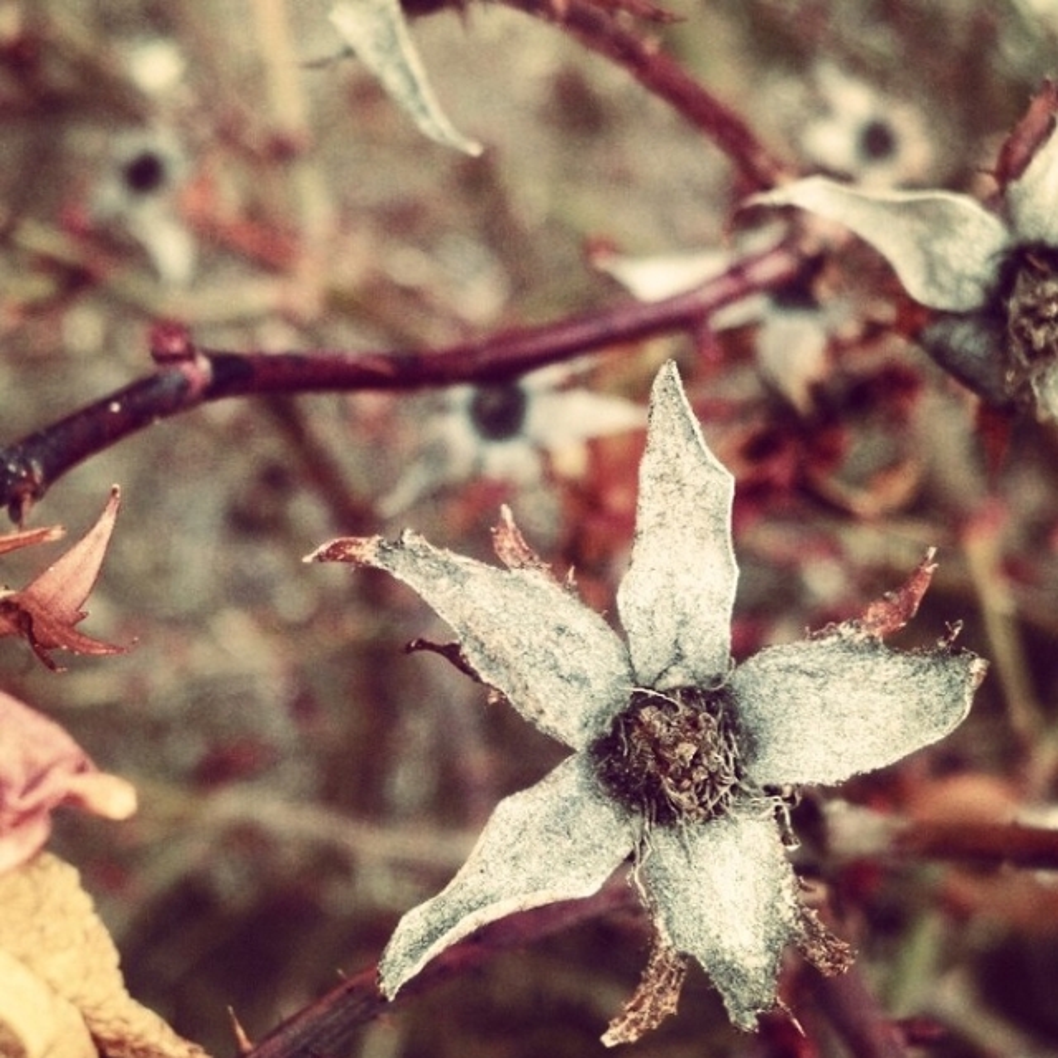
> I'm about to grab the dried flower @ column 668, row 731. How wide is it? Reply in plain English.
Looks like 1.4 inches.
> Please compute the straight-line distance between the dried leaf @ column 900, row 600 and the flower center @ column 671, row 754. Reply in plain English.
Roughly 0.6 inches.
